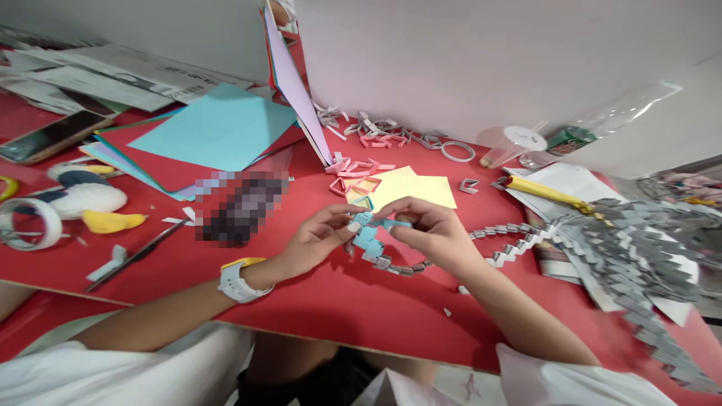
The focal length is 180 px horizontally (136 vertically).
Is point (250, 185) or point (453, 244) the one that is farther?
point (250, 185)

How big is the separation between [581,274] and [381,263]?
0.398 m

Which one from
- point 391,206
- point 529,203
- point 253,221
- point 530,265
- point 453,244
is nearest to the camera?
point 453,244

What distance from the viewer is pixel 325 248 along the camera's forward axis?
0.191 metres

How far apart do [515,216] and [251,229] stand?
0.515 meters

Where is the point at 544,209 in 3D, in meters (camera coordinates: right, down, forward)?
(0.384, 0.016, 0.378)

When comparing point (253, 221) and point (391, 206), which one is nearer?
point (391, 206)

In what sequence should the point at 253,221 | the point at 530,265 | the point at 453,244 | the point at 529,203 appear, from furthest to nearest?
1. the point at 529,203
2. the point at 530,265
3. the point at 253,221
4. the point at 453,244

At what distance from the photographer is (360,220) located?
0.650ft

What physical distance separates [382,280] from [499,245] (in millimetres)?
244

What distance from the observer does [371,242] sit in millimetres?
196

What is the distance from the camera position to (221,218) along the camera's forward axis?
274 mm

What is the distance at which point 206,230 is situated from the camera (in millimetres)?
262

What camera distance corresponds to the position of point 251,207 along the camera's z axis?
0.970 feet

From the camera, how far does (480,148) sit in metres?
0.501

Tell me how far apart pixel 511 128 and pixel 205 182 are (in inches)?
22.74

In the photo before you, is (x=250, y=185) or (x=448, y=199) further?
(x=448, y=199)

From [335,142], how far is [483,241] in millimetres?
422

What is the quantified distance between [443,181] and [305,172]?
0.303 m

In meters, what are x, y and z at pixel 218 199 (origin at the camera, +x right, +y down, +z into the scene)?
(-0.224, -0.010, 0.270)

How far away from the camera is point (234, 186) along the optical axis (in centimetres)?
28.4

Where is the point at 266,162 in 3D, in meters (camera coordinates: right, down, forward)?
(-0.202, -0.114, 0.365)

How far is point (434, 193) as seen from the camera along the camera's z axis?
38.1cm
